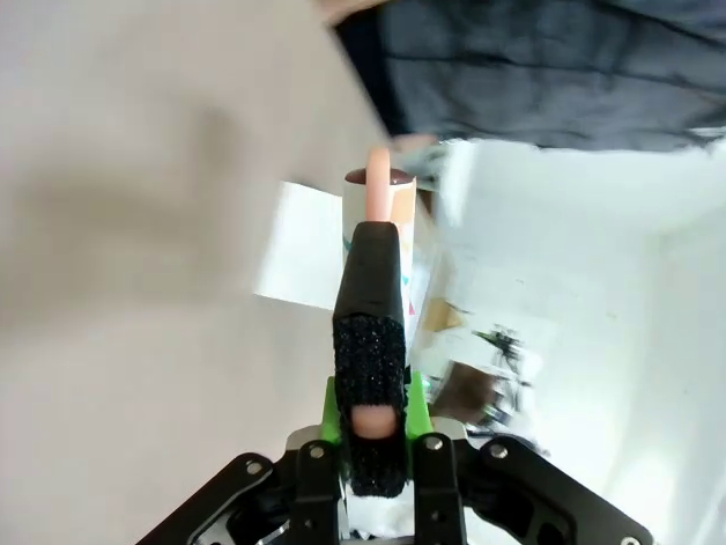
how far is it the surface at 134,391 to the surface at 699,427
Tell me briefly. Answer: Roughly 124.6 inches in a straight line.
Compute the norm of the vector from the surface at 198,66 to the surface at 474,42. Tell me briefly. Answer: It comes to 18.2 inches.
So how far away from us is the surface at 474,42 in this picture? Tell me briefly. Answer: Estimated at 21.1 inches.
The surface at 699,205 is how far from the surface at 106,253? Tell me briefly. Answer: About 142.1 inches, straight-line.
